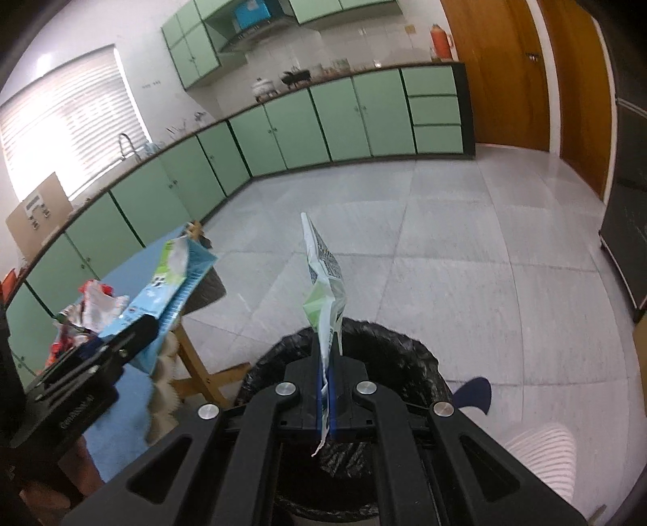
Prompt: please estimate depth for the surface at (257,207)
(A) 718cm
(B) 183cm
(C) 363cm
Response: (B) 183cm

Prompt: How far do you reckon the trash bin at (404,364) is from the surface at (428,183)?
(A) 136cm
(B) 242cm
Response: (A) 136cm

Prompt: From the camera's point of view, which is nearer: the surface at (344,80) or the trash bin at (404,364)?
(A) the trash bin at (404,364)
(B) the surface at (344,80)
Response: (A) the trash bin at (404,364)

Prompt: Estimate how far from the lens the surface at (442,324) is.
(A) 69cm
(B) 277cm
(C) 139cm
Response: (A) 69cm

Prompt: How far would I have to move to get from the surface at (257,207) to the surface at (344,80) in a straight line?
(A) 227cm
(B) 120cm
Response: (B) 120cm

Prompt: is the surface at (428,183) nearer to camera compared to the surface at (339,481)
(A) No
(B) Yes
Response: (A) No

Prompt: Work out how far the surface at (155,107) is from the camera's viewpoint.
(A) 21cm
(B) 42cm
(C) 165cm
(D) 83cm
Response: (C) 165cm

